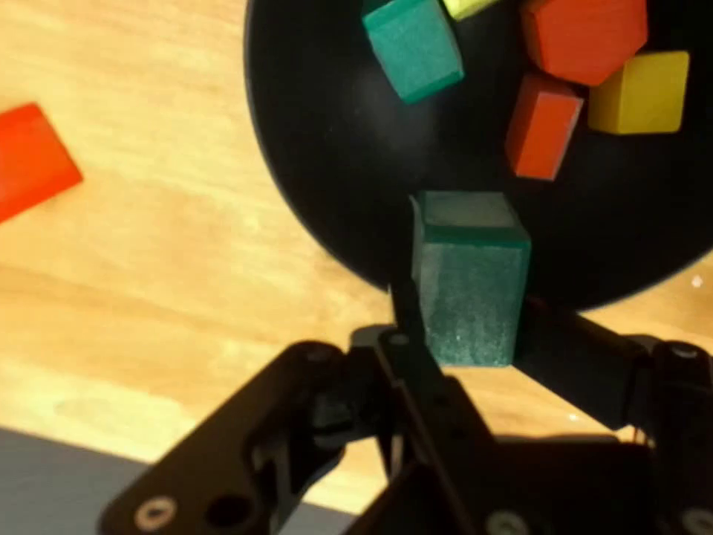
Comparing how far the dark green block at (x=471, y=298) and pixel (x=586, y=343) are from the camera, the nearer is pixel (x=586, y=343).
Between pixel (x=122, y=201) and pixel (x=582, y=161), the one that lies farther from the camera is pixel (x=122, y=201).
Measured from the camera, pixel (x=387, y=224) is twenty-two centimetres away.
